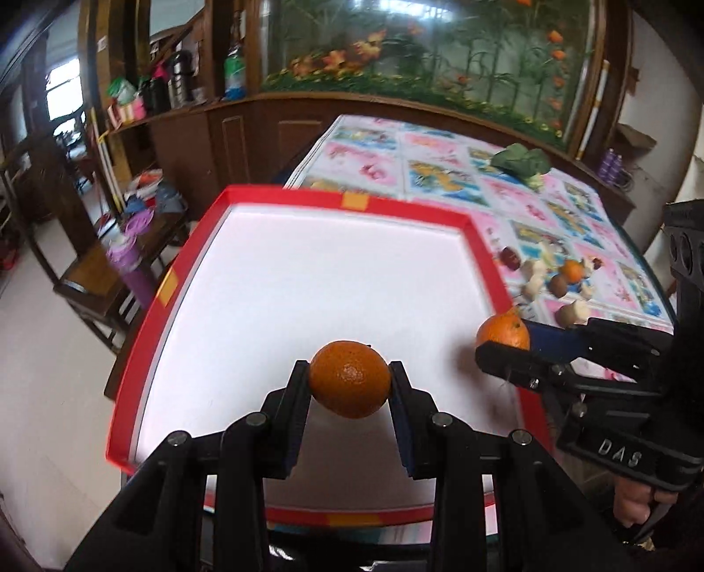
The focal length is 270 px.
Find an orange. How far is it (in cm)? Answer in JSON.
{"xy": [350, 379], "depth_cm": 9.8}
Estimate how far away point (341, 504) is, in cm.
11.4
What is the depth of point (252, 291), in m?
0.196
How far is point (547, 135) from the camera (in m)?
0.998
